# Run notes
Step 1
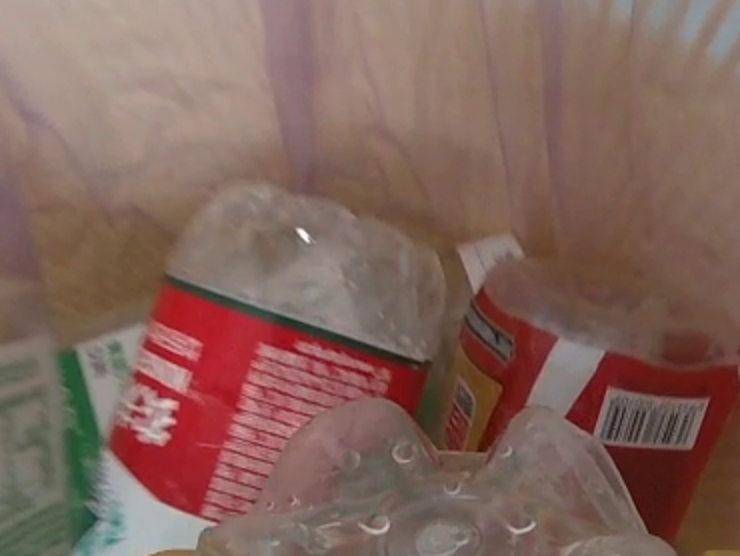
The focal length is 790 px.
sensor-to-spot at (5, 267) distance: 7.7 inches
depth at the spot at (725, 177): 5.4 inches
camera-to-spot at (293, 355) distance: 5.8 inches
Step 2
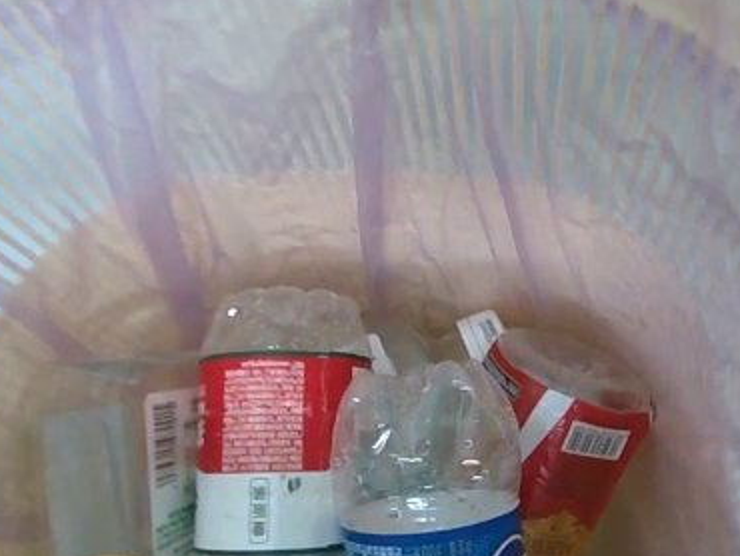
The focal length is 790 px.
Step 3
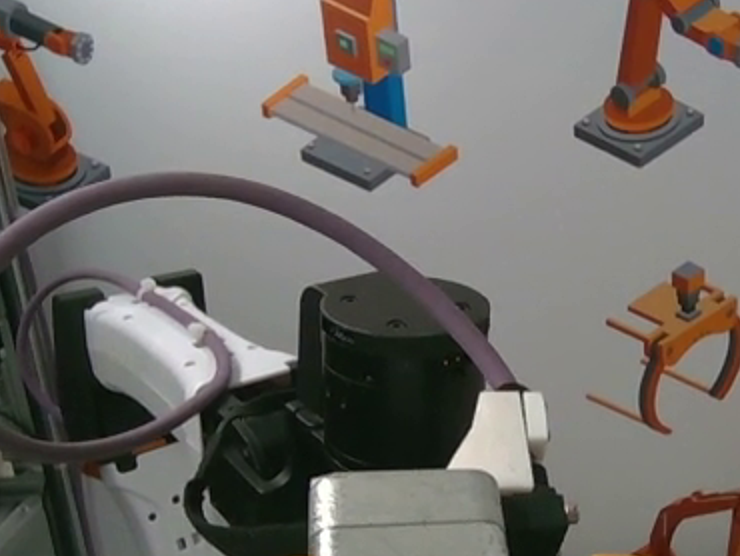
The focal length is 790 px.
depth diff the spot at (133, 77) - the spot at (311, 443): 18.6 inches
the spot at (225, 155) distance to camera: 30.6 inches
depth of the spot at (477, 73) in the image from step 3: 29.2 inches
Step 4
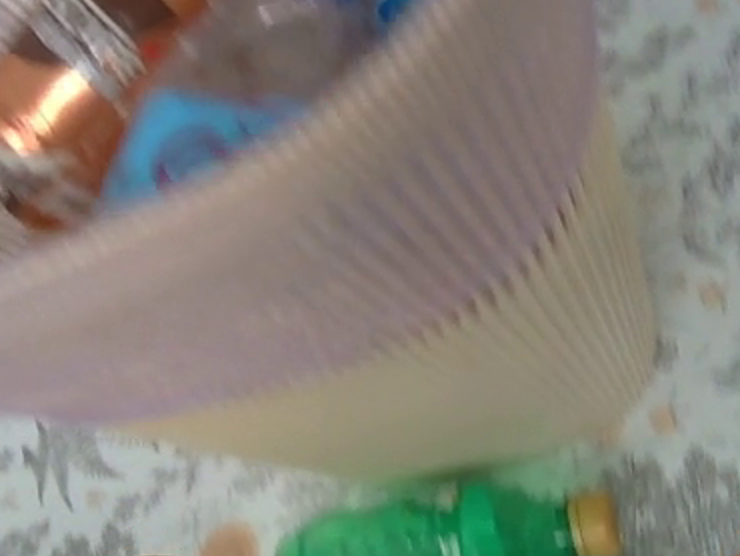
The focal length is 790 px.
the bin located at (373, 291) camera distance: 7.4 inches
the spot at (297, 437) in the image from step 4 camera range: 11.4 inches
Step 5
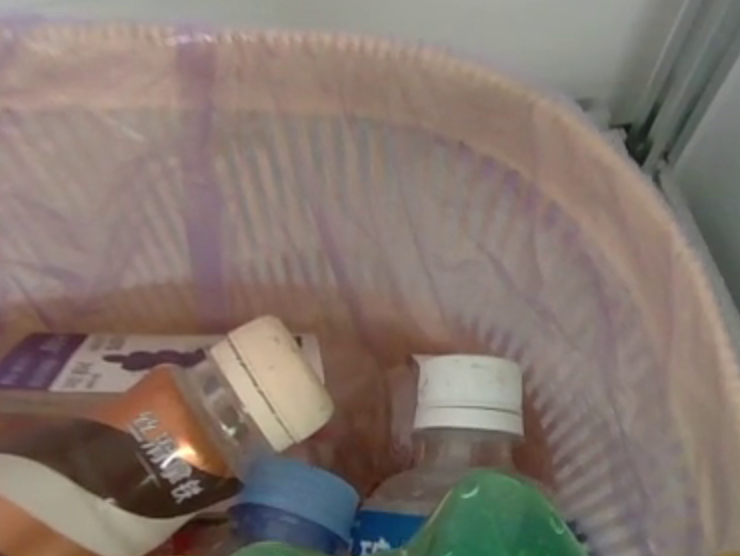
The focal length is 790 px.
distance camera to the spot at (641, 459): 6.3 inches
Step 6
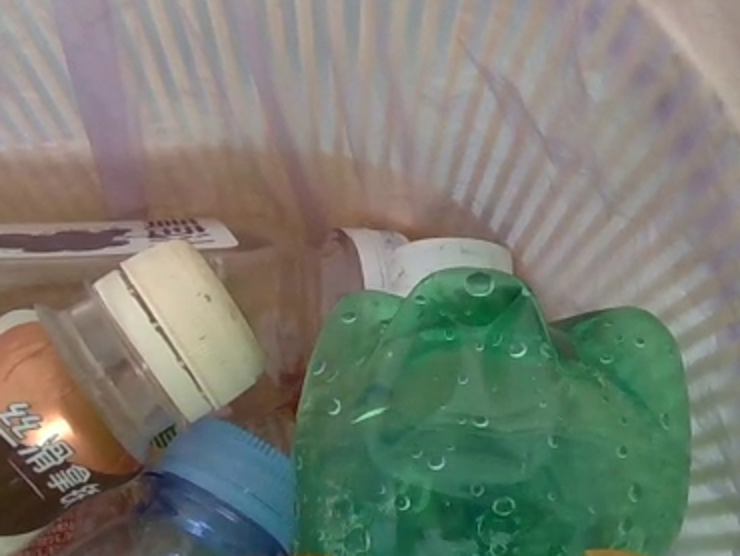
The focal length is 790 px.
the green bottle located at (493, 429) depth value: 3.9 inches
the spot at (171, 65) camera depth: 6.6 inches
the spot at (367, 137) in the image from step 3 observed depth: 30.1 inches
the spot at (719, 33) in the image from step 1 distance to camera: 4.3 inches
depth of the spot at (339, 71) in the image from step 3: 29.6 inches
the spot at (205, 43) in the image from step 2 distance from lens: 8.0 inches
